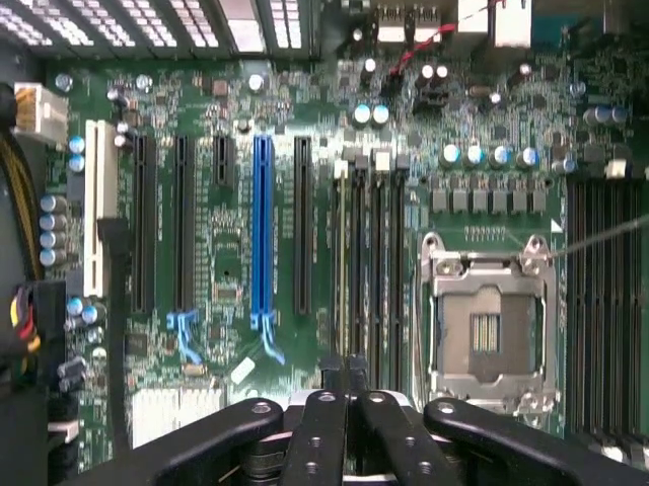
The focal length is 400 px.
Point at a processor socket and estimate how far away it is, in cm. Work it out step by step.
Location: (492, 343)
Edges: (430, 329), (556, 325)
Apparent span = sqrt((556 - 430)^2 + (329 - 325)^2) = 126 px
Real span ≈ 6.7 cm
Distance = focal length * real span / apparent span = 400 * 6.7 / 126 = 21.3 cm
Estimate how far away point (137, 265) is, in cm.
19.9
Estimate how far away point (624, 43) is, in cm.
21.3
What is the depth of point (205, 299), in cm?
20.9
